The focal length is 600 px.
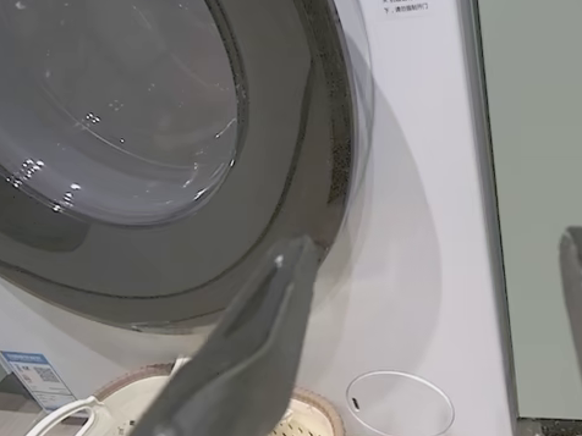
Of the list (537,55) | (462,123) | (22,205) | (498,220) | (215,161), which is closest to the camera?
(537,55)

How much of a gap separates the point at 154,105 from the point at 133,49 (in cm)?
4.9

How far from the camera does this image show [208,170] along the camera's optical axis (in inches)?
20.69

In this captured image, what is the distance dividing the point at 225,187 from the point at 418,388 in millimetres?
282

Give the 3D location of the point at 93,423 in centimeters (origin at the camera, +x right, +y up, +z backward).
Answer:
(-19.3, -20.6, -68.0)

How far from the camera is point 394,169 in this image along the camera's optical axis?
0.45m

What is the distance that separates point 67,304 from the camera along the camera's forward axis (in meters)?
0.62

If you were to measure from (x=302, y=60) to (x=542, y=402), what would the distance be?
40.0 cm

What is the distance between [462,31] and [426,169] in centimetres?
11.1

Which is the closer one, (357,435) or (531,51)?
(531,51)

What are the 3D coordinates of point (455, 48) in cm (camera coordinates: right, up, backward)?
(10.4, 11.1, -37.3)

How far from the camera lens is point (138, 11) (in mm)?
483

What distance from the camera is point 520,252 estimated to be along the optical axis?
0.45m

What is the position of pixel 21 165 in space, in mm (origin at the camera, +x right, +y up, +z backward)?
(-233, 48, -594)

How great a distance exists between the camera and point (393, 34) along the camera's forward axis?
1.260ft

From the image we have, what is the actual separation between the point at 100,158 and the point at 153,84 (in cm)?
10.1

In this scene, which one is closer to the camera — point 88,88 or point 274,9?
point 274,9

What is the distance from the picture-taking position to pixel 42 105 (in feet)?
1.91

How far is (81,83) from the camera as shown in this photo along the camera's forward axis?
55.3 centimetres

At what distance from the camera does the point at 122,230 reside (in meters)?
0.57

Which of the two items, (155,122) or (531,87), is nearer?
(531,87)

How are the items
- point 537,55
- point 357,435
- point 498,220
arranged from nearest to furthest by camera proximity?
point 537,55
point 498,220
point 357,435

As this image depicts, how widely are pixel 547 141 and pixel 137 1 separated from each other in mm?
322
